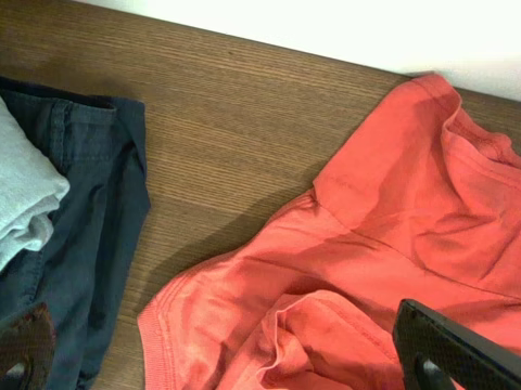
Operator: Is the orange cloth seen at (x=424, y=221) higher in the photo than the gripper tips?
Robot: Yes.
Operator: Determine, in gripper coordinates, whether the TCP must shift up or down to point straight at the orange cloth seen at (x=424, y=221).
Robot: Go down.
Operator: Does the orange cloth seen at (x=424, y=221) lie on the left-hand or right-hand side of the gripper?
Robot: The orange cloth seen at (x=424, y=221)? right.
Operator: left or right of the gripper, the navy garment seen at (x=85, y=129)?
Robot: left
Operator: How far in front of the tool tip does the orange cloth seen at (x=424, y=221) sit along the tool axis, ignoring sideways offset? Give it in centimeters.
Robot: 17.7 centimeters forward.
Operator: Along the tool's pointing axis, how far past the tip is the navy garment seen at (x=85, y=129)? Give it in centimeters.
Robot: Looks like 16.3 centimeters.
